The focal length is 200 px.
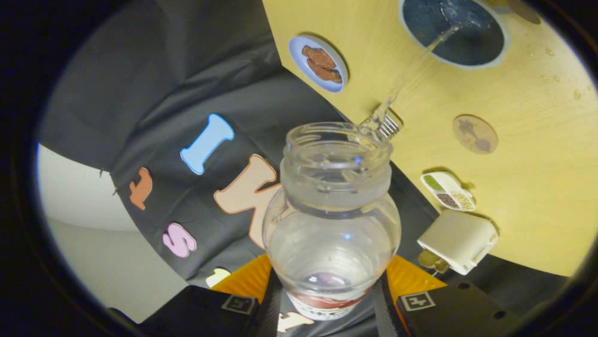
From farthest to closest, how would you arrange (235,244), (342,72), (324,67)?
(235,244) > (324,67) > (342,72)

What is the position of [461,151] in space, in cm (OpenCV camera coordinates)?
(30.6, -4.1, 27.9)

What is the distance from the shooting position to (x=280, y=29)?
16.99 inches

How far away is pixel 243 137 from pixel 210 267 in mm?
741

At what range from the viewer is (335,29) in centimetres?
29.2

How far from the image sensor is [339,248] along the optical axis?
0.075 meters

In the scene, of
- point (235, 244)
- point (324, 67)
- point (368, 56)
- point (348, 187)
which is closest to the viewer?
point (348, 187)

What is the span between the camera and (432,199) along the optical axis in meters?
0.525

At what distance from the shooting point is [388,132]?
1.321ft

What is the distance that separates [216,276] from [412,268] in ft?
3.375

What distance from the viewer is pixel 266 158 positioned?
779 millimetres

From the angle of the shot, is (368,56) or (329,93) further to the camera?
(329,93)

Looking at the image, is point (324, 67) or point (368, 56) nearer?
point (368, 56)

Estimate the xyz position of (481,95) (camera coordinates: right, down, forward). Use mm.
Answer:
(232, -116, 153)

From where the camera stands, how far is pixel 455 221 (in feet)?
1.237

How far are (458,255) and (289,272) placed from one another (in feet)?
1.463

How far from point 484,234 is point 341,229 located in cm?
47.9

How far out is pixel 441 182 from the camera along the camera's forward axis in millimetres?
385

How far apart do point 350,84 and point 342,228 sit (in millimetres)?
490

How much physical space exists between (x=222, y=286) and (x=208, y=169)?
2.701 feet

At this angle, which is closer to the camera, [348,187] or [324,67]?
[348,187]

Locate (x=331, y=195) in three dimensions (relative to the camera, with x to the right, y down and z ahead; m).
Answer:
(0.012, 0.011, 0.070)

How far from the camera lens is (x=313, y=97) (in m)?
0.758
